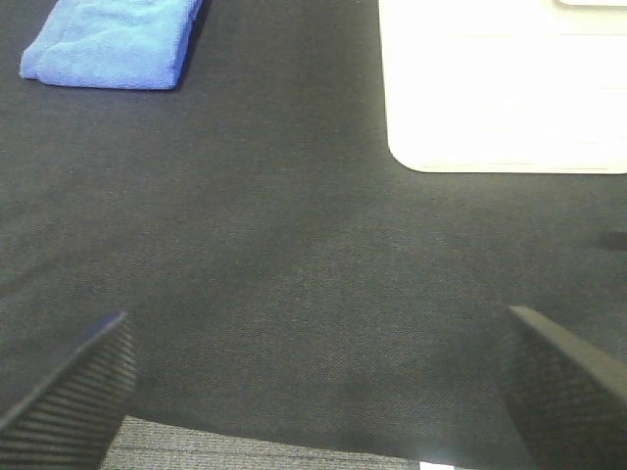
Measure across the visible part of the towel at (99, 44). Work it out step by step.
Physical size ≈ 15.9 cm
Opposite edges: (31, 44), (187, 44)
Apparent size = 187 - 31 = 156 px
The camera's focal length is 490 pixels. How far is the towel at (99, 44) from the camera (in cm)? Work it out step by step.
Distance = focal length * physical size / apparent size = 490 * 15.9 / 156 = 49.9 cm
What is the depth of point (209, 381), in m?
0.329
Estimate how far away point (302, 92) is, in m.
0.482
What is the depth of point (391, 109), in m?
0.451
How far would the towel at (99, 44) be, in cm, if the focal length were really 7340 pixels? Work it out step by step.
Distance = focal length * physical size / apparent size = 7340 * 15.9 / 156 = 748.1 cm
